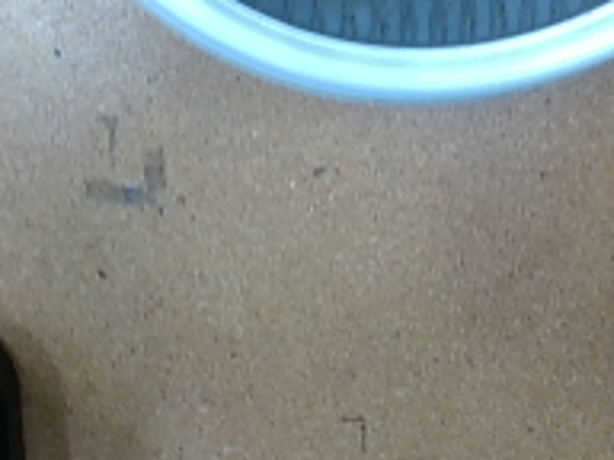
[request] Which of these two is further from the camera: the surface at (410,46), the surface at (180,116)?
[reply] surface at (180,116)
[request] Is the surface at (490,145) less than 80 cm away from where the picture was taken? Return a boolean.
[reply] true
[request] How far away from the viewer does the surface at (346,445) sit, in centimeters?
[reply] 56.9
